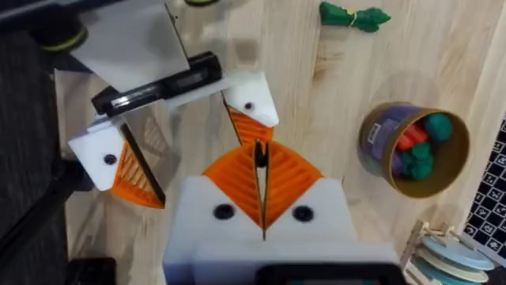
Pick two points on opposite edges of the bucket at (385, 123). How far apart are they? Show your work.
Real size ≈ 13.8 cm
Edge pixels: (403, 193), (421, 107)
Size in pixels = √((421 − 403)² + (193 − 107)²) = 88 px
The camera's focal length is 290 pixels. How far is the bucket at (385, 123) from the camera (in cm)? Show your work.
Depth = focal length × real size / size in pixels = 290 × 13.8 / 88 = 45.5 cm
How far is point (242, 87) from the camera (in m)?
0.249
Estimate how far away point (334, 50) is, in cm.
44.7
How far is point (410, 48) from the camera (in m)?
0.476
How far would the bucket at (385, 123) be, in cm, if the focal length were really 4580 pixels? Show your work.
Depth = focal length × real size / size in pixels = 4580 × 13.8 / 88 = 718.2 cm
